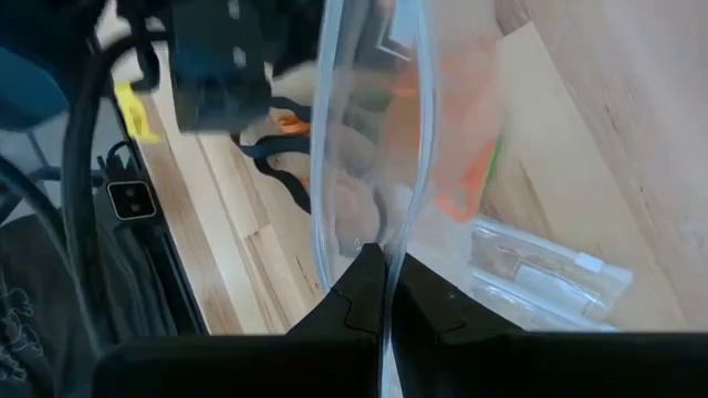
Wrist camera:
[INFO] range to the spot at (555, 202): 9.6 in
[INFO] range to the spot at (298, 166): 13.0 in
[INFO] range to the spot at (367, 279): 3.1 in
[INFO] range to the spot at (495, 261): 10.4 in
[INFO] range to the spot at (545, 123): 9.5 in
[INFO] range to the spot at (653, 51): 8.4 in
